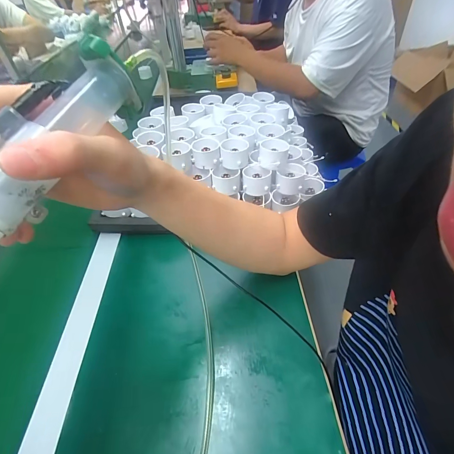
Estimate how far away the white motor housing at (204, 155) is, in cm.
51.1
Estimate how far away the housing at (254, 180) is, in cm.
50.5
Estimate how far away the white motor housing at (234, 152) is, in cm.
50.7
